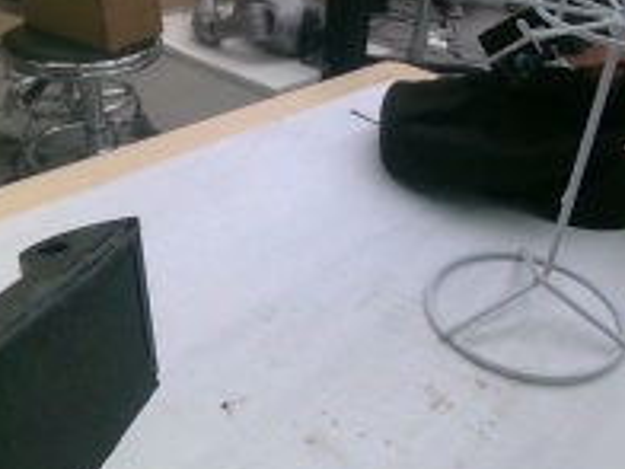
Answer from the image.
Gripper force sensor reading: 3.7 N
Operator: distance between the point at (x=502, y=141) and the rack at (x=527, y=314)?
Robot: 17.5 centimetres
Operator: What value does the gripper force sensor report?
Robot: 3.7 N
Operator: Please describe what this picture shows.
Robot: The picture shows a white-topped table with a light wooden edge, holding a grey wire stand and a black fabric item, with a dark object at the left and a stool bearing a cardboard box in the background.
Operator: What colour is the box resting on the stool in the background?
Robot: The box on the stool is brown.
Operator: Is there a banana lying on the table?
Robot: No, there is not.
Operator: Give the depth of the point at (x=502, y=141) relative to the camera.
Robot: 57.4 centimetres
